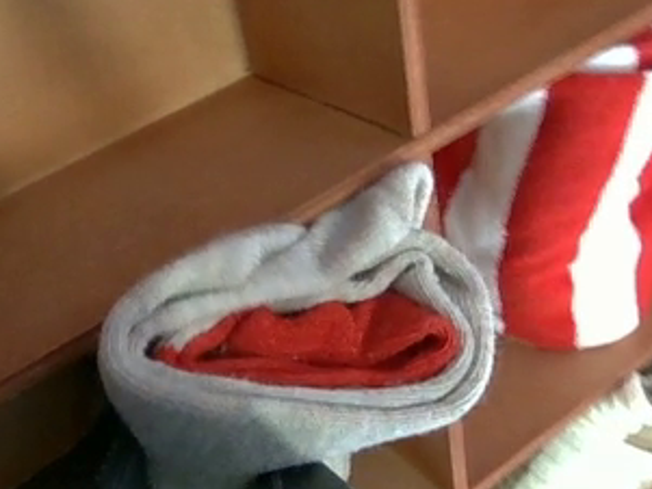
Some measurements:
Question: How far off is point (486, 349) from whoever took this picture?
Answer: roughly 12.1 cm

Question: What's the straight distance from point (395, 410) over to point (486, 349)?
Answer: roughly 1.7 cm

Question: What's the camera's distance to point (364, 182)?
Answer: roughly 12.8 cm

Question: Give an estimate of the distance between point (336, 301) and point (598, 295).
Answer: roughly 9.5 cm

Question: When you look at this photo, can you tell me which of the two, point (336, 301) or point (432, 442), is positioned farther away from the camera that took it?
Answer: point (432, 442)

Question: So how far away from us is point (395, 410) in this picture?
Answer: roughly 11.2 cm

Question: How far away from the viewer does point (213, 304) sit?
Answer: roughly 10.8 cm

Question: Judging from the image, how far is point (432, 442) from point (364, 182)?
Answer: roughly 6.8 cm

